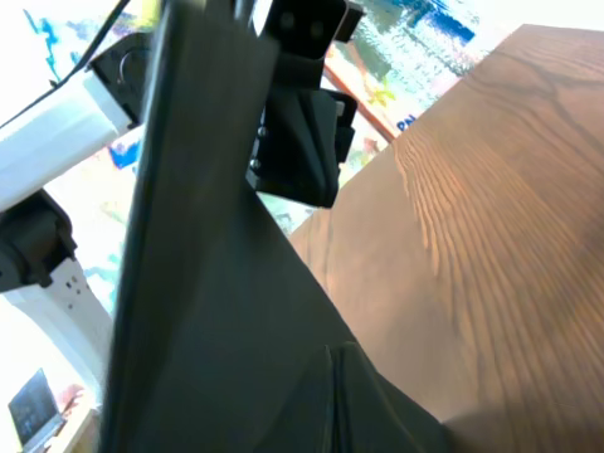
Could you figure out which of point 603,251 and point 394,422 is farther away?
point 603,251
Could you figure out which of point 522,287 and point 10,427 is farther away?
point 10,427
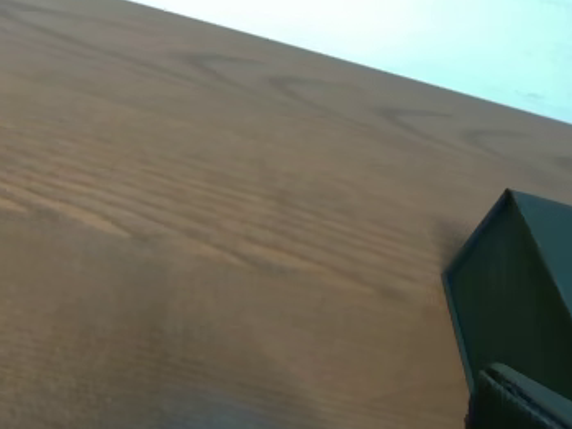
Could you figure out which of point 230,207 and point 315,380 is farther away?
point 230,207
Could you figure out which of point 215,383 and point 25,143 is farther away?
point 25,143
